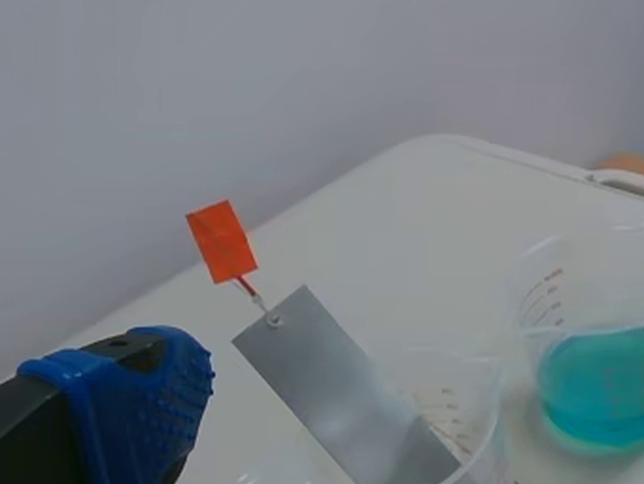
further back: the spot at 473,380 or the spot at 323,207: The spot at 323,207
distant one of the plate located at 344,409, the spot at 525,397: The spot at 525,397
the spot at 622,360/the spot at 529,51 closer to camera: The spot at 622,360
